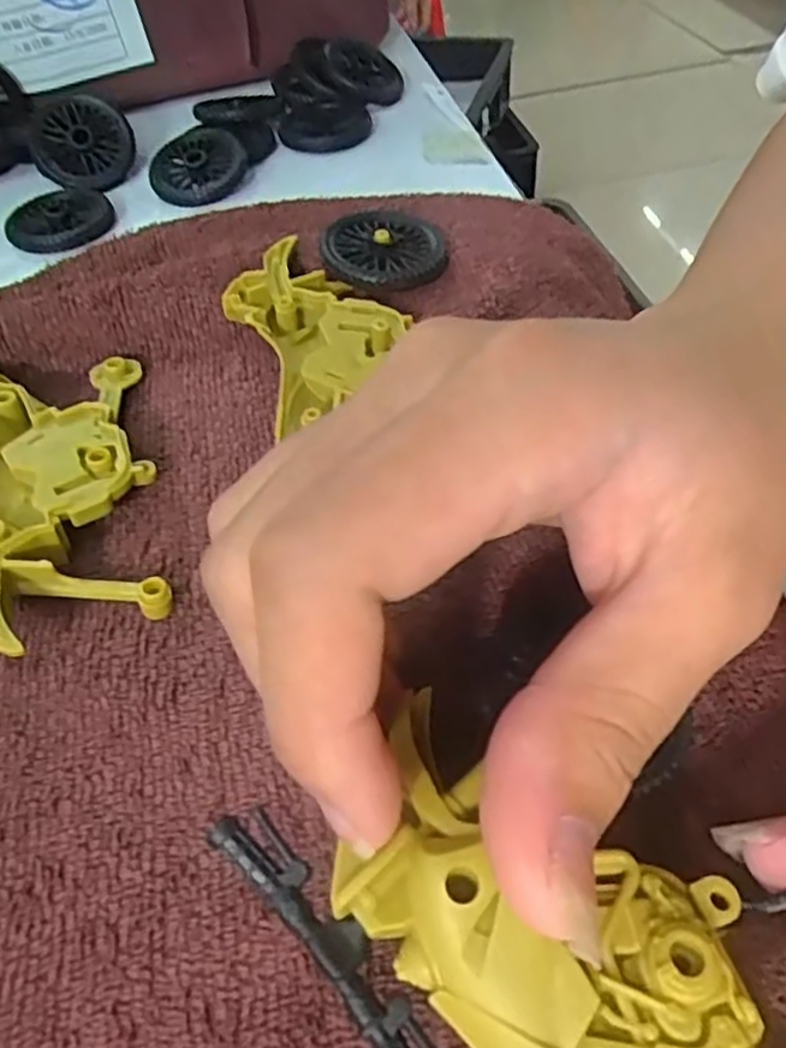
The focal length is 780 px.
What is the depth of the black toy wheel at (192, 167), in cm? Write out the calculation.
Opposite edges: (149, 167), (248, 167)
Actual size ≈ 3.9 cm
Apparent size = 248 − 149 = 99 px
Depth = focal length × actual size ÷ apparent size = 780 × 3.9 ÷ 99 = 30.7 cm
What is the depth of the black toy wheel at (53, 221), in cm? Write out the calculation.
Opposite edges: (5, 236), (113, 207)
Actual size ≈ 4.2 cm
Apparent size = √((113 − 5)² + (236 − 207)²) = 112 px
Depth = focal length × actual size ÷ apparent size = 780 × 4.2 ÷ 112 = 29.2 cm
